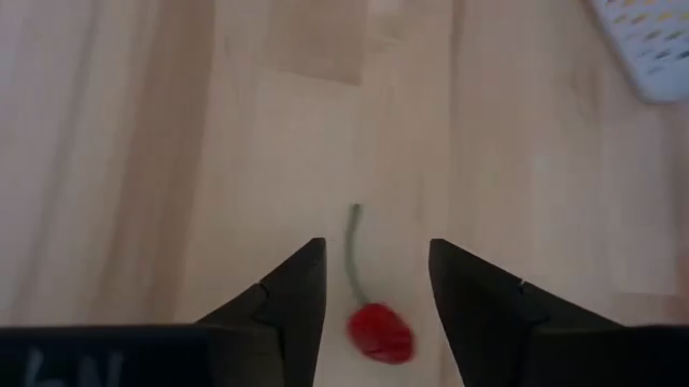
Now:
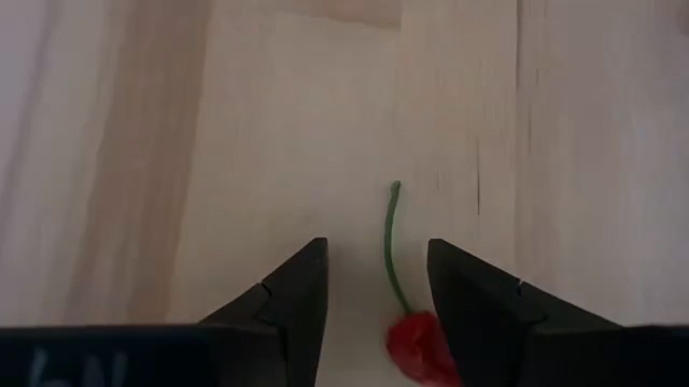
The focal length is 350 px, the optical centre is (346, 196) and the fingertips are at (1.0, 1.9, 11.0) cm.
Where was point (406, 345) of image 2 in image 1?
[363, 330]
